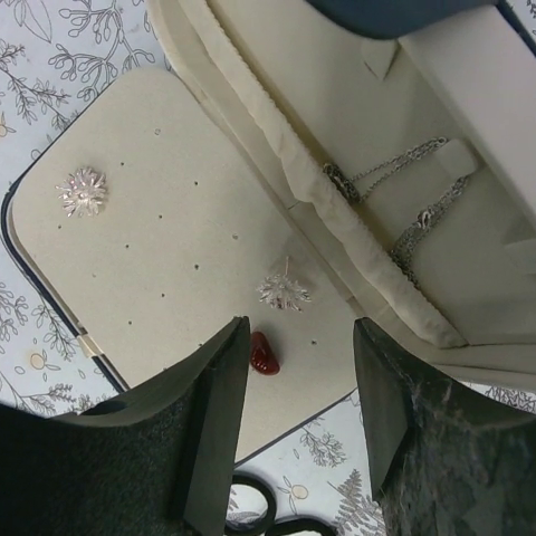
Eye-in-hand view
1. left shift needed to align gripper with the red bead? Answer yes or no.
yes
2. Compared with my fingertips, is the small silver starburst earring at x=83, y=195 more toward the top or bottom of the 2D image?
top
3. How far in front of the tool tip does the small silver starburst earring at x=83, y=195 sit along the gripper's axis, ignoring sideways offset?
approximately 5.4 cm
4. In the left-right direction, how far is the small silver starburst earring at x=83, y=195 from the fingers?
left by 8.8 cm
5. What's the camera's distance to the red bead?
approximately 17.1 cm
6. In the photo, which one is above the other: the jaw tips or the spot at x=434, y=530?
the jaw tips
